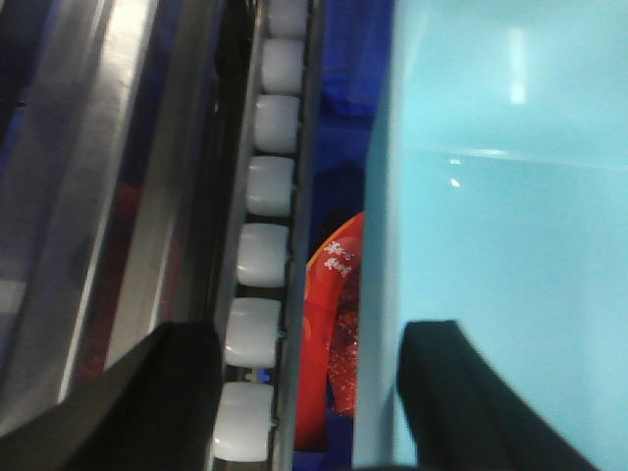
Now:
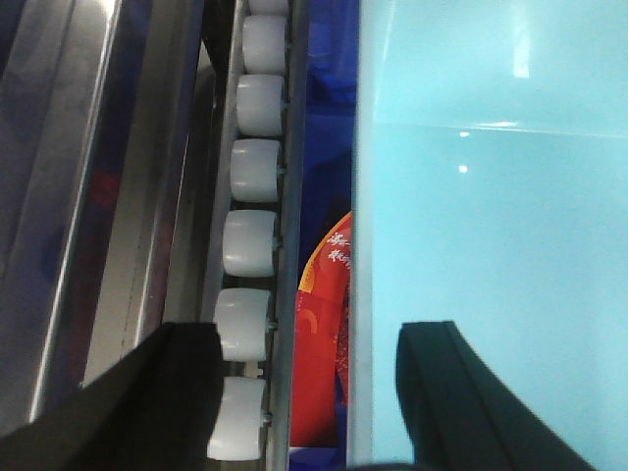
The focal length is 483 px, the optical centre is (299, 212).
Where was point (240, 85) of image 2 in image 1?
[258, 105]
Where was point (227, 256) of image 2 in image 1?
[240, 267]
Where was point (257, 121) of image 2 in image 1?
[273, 139]
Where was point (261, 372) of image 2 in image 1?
[267, 378]
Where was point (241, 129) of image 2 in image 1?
[258, 146]
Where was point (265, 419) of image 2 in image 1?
[272, 423]
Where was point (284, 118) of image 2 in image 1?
[298, 137]
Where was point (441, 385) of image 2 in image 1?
on the gripper
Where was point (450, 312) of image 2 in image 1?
hidden
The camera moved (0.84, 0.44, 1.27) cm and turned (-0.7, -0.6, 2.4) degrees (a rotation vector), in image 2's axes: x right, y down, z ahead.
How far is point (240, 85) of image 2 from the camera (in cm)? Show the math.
Match in image 1: (258, 105)
Lens distortion: small
Without the rotation = (258, 105) rotated by (0.7, 0.6, -2.4) degrees = (258, 101)
Parallax in x = 258 - 240 = 18 px
Pixels from centre = 258 - 299 = -41 px
Depth = (focal length * move right - pixels from centre * move ahead) / parallax = (483 * 0.84 - (-41) * 1.27) / 18 = (405.72 - (-52.07)) / 18 = 457.79 / 18 = 25.4 cm
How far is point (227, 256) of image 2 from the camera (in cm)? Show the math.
Match in image 1: (240, 267)
Lens distortion: small
Without the rotation = (240, 267) rotated by (0.7, 0.6, -2.4) degrees = (247, 263)
Parallax in x = 247 - 227 = 20 px
Pixels from centre = 247 - 299 = -52 px
Depth = (focal length * move right - pixels from centre * move ahead) / parallax = (483 * 0.84 - (-52) * 1.27) / 20 = (405.72 - (-66.04)) / 20 = 471.76 / 20 = 23.6 cm
